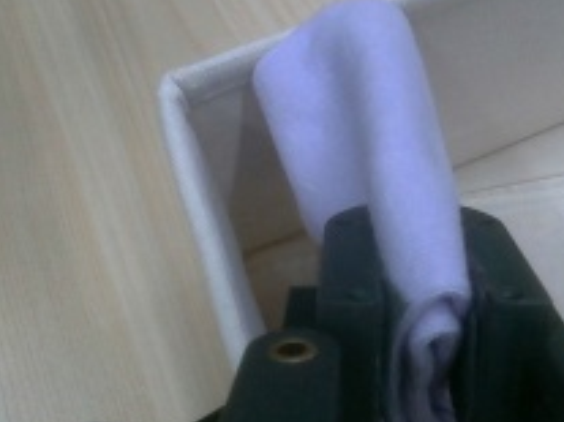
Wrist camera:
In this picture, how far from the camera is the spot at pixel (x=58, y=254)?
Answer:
22.6 cm
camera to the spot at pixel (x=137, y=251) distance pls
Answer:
22.3 cm
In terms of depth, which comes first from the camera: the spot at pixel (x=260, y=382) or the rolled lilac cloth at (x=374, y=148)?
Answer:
the spot at pixel (x=260, y=382)
